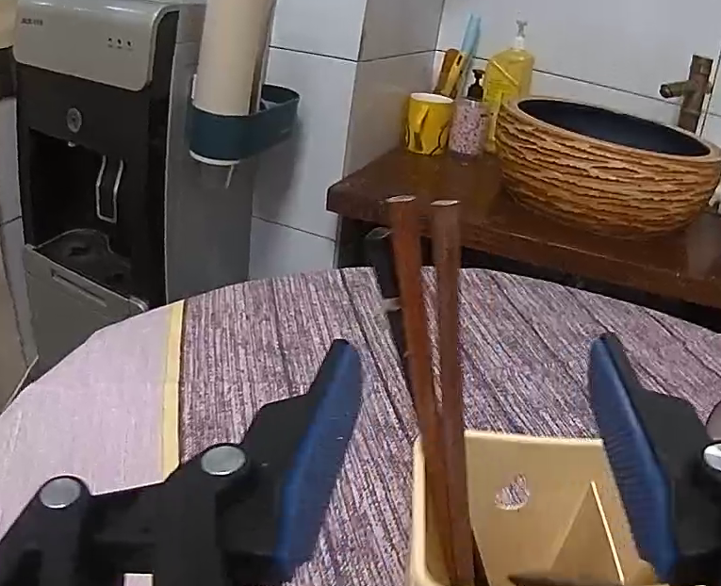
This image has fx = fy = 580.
Input: For the log: distance between the point at x=252, y=61 and the point at x=69, y=439 (millimetres)?
Output: approx. 508 millimetres
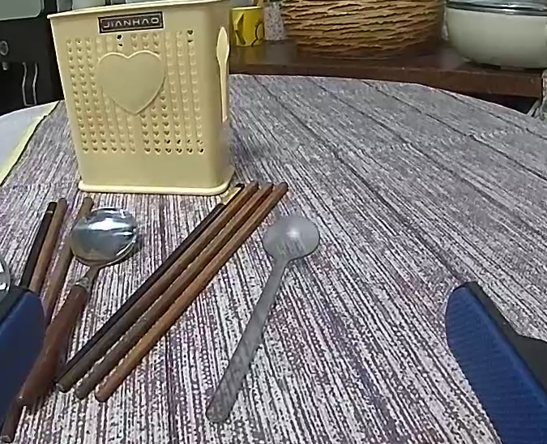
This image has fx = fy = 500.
Input: For the log: distance between the point at x=411, y=92 and the point at x=177, y=164 (millimetres)?
Output: approx. 439 millimetres
